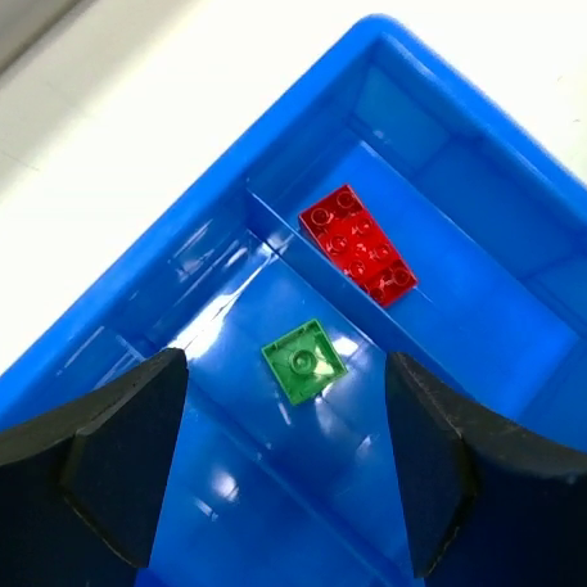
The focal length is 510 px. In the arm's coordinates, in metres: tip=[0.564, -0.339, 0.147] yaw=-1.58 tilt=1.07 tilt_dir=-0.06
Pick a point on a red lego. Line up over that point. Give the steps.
Red lego: at (341, 224)
Where the gripper would land: (273, 377)
Offset right in the image ≈ 0.033 m
Offset up in the image ≈ 0.078 m
Image right, in the arm's axes = (cos(yaw), sin(yaw)) = (cos(-1.58), sin(-1.58)) = (-0.009, -1.000)
Image up, in the arm's axes = (-sin(yaw), cos(yaw)) = (1.000, -0.009)
Move = offset right × image right + offset up × image up = 0.033 × (-0.009, -1.000) + 0.078 × (1.000, -0.009) = (0.078, -0.034) m
New position = tip + move = (0.564, -0.339) + (0.078, -0.034) = (0.642, -0.373) m
Distance to move = √(0.078² + (-0.034)²) = 0.085 m
Already lined up (within 0.02 m)? 0.085 ≥ 0.02, so no
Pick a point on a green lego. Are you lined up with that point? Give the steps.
Green lego: at (303, 359)
Where the gripper would land: (273, 377)
Offset right in the image ≈ 0.015 m
Offset up in the image ≈ 0.009 m
Image right, in the arm's axes = (cos(yaw), sin(yaw)) = (cos(-1.58), sin(-1.58)) = (-0.009, -1.000)
Image up, in the arm's axes = (-sin(yaw), cos(yaw)) = (1.000, -0.009)
Move = offset right × image right + offset up × image up = 0.015 × (-0.009, -1.000) + 0.009 × (1.000, -0.009) = (0.009, -0.015) m
New position = tip + move = (0.564, -0.339) + (0.009, -0.015) = (0.573, -0.354) m
Distance to move = √(0.009² + (-0.015)²) = 0.017 m
Lined up (within 0.02 m)? 0.017 < 0.02, so yes
